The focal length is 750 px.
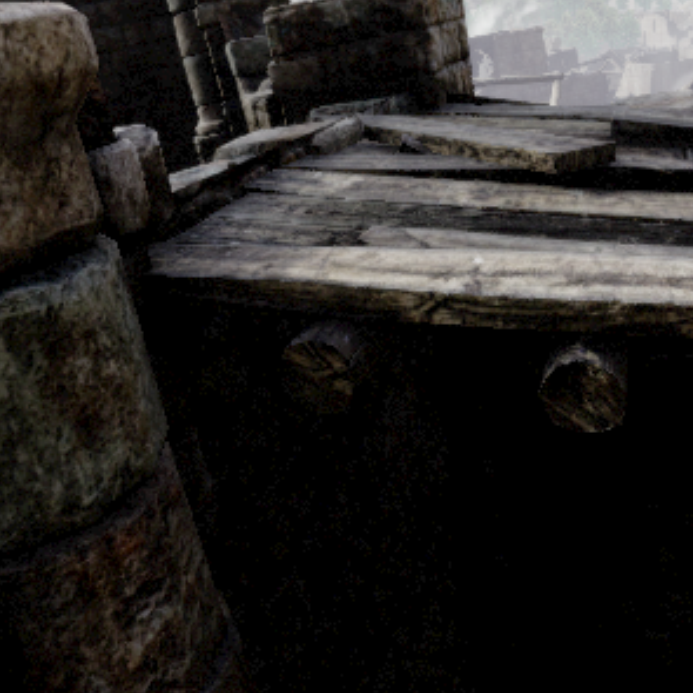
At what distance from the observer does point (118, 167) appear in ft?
7.56

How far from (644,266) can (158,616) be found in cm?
166

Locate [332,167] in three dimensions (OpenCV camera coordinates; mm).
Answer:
(-67, -910, 3771)

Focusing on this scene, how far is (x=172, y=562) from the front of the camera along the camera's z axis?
2.09 m

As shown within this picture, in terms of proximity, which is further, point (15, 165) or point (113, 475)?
point (113, 475)

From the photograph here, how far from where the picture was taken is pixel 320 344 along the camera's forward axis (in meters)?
2.11

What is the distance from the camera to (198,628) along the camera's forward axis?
2166mm

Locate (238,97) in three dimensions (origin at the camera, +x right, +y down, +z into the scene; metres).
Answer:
(-1.57, -3.67, 10.95)

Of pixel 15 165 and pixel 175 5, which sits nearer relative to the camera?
pixel 15 165

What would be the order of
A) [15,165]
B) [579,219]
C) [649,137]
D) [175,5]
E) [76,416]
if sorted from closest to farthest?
[15,165] → [76,416] → [579,219] → [649,137] → [175,5]

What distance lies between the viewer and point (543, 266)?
7.31ft

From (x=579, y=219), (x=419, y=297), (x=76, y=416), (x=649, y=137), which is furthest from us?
(x=649, y=137)

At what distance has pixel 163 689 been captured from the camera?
207 centimetres

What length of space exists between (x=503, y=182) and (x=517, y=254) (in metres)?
1.27

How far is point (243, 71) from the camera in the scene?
1015 cm

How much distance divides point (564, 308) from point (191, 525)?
1.21m

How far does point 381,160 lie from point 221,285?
1.79 metres

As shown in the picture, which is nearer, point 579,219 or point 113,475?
point 113,475

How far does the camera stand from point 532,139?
3.65 meters

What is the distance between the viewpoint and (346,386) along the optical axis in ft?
7.03

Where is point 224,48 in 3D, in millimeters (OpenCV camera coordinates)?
(-1742, -4304, 10682)

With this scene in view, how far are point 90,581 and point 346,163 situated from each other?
8.42 ft

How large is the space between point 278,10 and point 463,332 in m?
2.96
